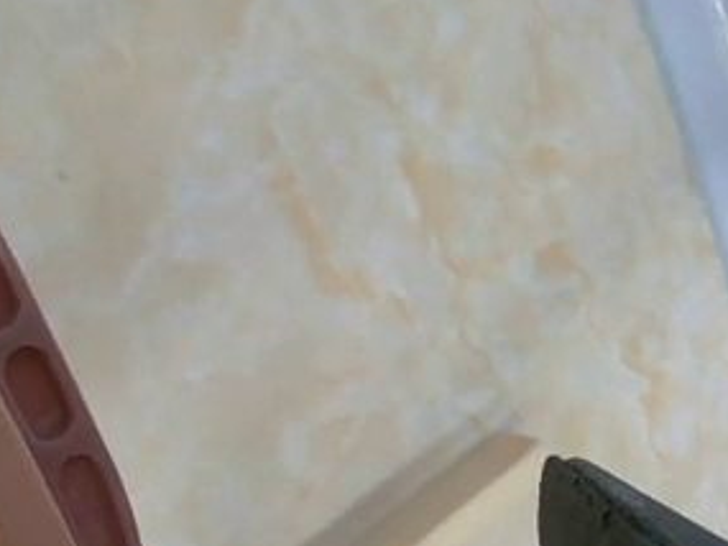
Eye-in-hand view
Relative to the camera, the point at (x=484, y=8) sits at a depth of 40.8 centimetres.
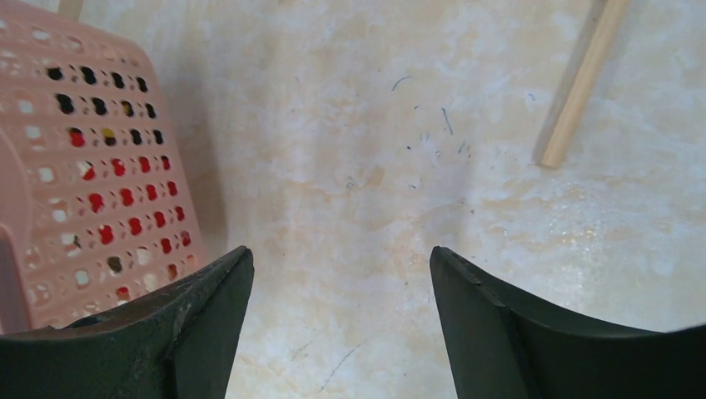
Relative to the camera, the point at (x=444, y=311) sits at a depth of 12.8 centimetres.
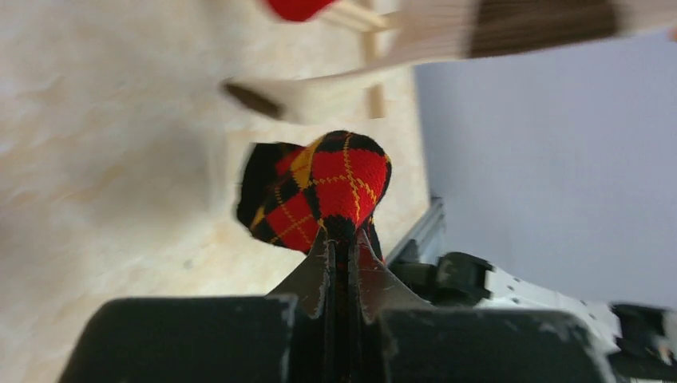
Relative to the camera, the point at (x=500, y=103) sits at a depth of 73.5 centimetres.
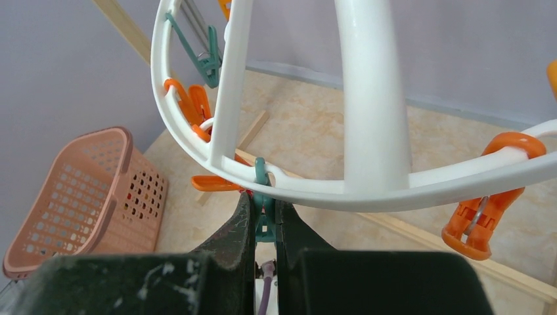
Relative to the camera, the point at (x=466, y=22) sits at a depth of 45.4 centimetres.
